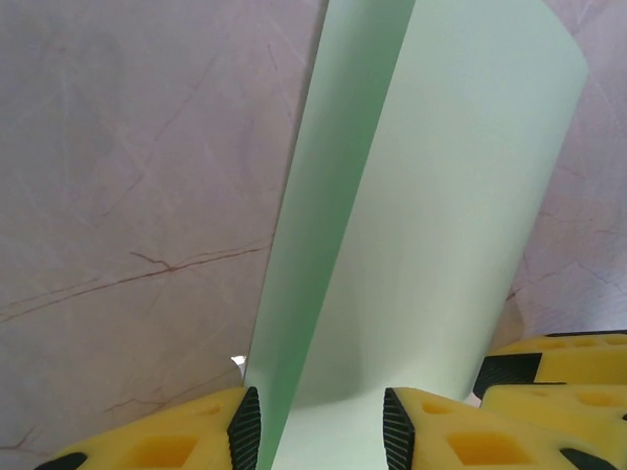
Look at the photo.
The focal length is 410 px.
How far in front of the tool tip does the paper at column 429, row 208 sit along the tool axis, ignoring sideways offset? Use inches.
1.2 in.
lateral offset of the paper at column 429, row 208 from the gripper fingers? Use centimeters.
Roughly 2.8 cm to the right for the paper at column 429, row 208.
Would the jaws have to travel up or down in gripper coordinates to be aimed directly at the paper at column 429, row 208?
In the gripper's own frame, the vertical direction toward the paper at column 429, row 208 is up.
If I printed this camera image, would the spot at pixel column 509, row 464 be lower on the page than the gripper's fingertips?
Yes.
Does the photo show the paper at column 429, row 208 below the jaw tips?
No.
